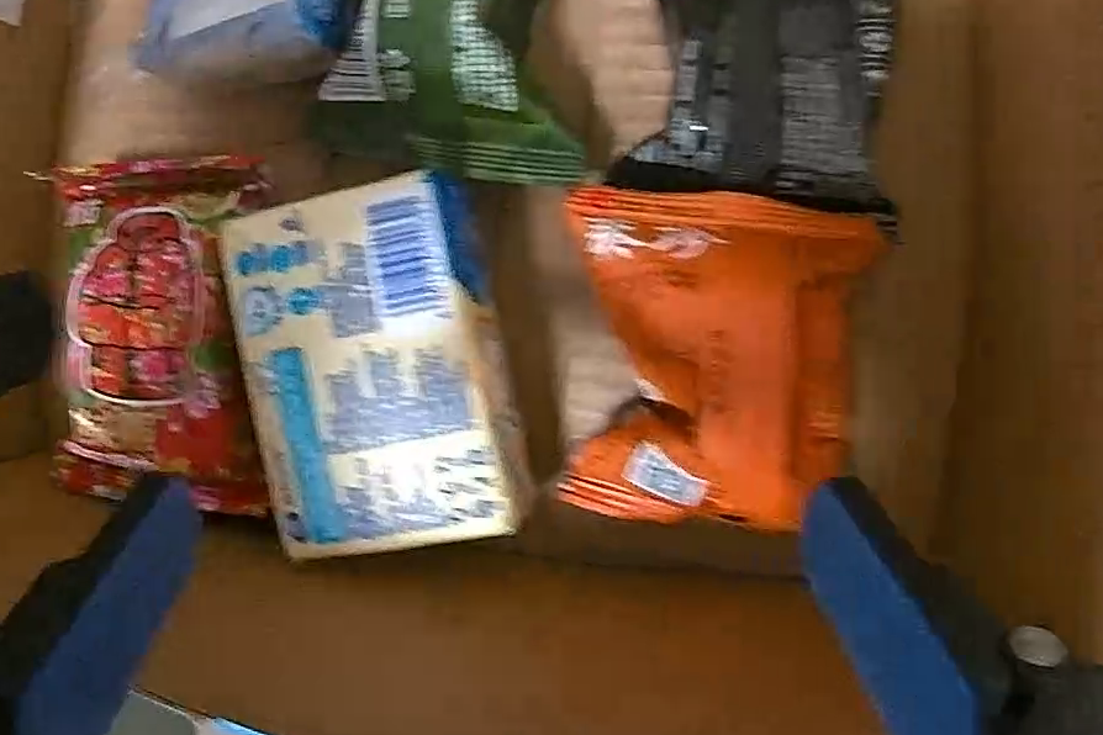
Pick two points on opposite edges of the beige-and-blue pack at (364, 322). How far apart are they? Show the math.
Actual size ≈ 9.3 cm
Edge pixels: (337, 192), (413, 547)
Apparent size = √((413 − 337)² + (547 − 192)²) = 363 px
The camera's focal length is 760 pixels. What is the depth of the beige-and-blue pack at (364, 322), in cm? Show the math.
Distance from the camera = focal length × actual size / apparent size = 760 × 9.3 / 363 = 19.5 cm
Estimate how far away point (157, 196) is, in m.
0.218
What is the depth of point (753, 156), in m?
0.183
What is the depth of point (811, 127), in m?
0.181
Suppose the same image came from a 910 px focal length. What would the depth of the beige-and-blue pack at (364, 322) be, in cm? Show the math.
Distance from the camera = focal length × actual size / apparent size = 910 × 9.3 / 363 = 23.3 cm
